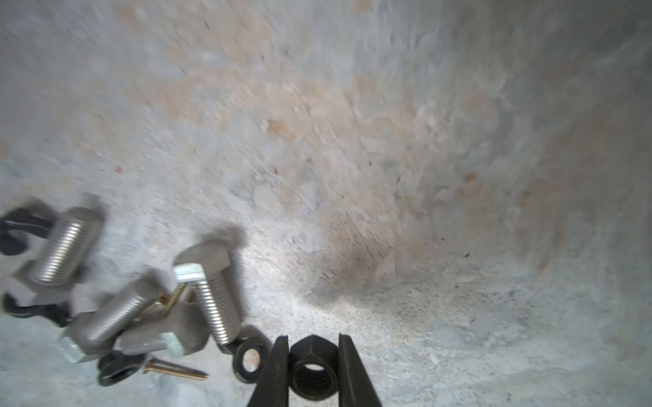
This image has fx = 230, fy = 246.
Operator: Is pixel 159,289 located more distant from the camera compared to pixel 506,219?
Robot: yes
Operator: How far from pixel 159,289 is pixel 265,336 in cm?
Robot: 6.8 cm
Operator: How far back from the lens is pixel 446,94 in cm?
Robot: 9.9 cm
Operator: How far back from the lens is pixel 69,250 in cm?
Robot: 12.1 cm
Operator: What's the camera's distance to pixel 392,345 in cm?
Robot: 12.7 cm
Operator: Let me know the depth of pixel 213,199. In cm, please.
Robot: 12.0 cm
